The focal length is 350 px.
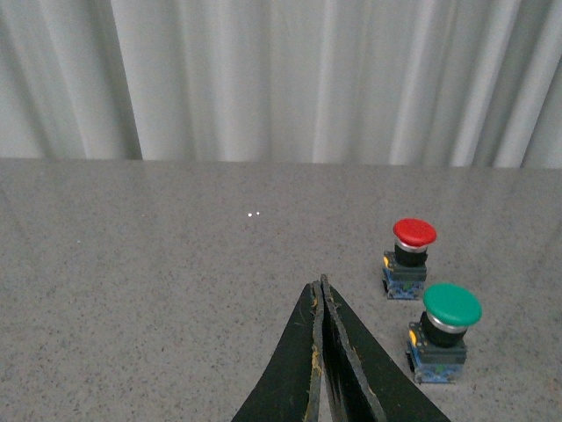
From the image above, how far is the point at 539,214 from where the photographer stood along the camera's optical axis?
0.490m

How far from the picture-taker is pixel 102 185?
1.820 ft

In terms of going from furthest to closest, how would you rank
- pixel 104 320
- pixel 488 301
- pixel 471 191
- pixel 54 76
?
pixel 54 76 → pixel 471 191 → pixel 488 301 → pixel 104 320

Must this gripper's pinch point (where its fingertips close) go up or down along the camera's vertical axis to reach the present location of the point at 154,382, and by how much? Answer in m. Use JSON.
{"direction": "down", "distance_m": 0.109}

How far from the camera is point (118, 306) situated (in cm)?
33.5

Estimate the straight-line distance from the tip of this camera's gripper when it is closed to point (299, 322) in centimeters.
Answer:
2.4

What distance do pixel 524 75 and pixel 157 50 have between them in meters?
0.594

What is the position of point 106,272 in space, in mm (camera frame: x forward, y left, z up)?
(378, 188, -60)

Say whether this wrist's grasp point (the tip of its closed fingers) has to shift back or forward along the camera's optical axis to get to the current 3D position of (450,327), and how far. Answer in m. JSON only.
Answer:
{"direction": "forward", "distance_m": 0.131}

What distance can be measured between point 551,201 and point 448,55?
0.904 feet

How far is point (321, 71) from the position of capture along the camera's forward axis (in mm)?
561

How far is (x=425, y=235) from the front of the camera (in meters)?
0.308

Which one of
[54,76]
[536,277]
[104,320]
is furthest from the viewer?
[54,76]

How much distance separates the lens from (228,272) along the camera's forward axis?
378 mm

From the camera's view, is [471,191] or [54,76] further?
[54,76]

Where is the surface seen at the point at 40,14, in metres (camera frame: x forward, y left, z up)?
(0.540, 0.372, 0.313)

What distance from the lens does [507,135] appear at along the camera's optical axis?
1.979ft

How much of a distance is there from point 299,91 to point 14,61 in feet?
1.605

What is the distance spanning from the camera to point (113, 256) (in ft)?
1.319

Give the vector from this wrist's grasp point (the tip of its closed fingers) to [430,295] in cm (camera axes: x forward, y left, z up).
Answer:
(14.2, -9.5, -3.7)

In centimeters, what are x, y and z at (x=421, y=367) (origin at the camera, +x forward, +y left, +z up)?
(25.7, -10.4, -11.1)

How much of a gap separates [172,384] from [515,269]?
1.217ft

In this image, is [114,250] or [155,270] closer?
[155,270]

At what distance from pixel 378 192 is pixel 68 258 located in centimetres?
42.7

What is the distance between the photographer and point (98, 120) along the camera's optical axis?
0.625m

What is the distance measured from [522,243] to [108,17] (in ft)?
2.239

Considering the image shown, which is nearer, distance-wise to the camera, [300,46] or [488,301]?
[488,301]
